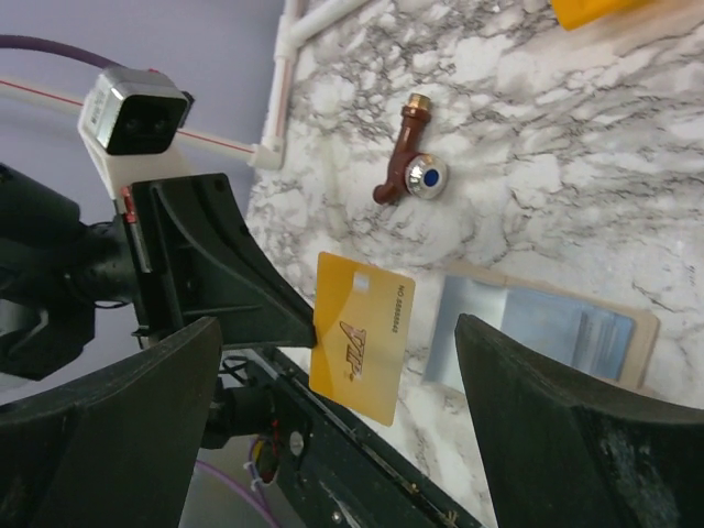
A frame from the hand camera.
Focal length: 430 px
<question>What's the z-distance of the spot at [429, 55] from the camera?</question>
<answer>16.7 inches.</answer>
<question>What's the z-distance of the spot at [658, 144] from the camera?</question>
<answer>10.0 inches.</answer>
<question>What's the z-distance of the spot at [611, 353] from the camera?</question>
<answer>10.2 inches.</answer>
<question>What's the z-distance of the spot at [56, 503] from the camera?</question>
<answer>2.6 inches.</answer>
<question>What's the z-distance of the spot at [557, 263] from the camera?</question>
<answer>11.6 inches.</answer>
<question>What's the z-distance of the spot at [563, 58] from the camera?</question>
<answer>12.1 inches.</answer>
